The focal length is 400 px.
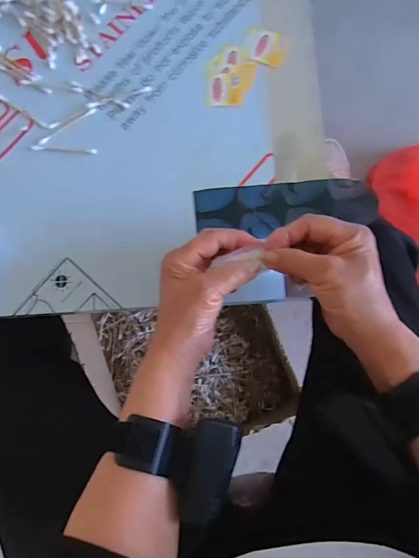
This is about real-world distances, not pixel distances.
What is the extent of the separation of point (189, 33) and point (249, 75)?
88mm

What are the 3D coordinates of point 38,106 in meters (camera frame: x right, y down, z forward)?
(-0.195, -0.197, 0.453)

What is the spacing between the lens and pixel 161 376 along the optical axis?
12.14 inches

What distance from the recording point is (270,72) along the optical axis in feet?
1.47

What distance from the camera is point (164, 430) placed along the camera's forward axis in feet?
0.95

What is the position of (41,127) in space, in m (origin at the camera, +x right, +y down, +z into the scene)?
(-0.191, -0.172, 0.451)

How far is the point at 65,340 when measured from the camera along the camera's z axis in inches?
27.87

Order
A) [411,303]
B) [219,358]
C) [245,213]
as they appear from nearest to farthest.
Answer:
1. [411,303]
2. [245,213]
3. [219,358]

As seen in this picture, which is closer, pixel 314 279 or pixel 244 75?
pixel 314 279

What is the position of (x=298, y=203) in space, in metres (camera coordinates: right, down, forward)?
(0.095, -0.081, 0.425)

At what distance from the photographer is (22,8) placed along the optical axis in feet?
1.53

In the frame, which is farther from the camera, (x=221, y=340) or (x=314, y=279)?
(x=221, y=340)

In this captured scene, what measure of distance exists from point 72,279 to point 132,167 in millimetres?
142

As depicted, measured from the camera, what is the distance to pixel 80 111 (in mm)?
450

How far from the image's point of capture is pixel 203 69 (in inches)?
17.83

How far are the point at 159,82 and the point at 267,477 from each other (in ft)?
1.48

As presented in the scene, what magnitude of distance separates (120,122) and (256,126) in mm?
153

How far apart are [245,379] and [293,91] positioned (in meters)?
0.53

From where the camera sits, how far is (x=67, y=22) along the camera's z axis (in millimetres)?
459

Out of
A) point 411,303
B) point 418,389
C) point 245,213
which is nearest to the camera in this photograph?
point 418,389

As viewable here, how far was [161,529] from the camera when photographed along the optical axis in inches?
10.72

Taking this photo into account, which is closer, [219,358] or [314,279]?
[314,279]

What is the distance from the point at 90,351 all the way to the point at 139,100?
49.8 centimetres
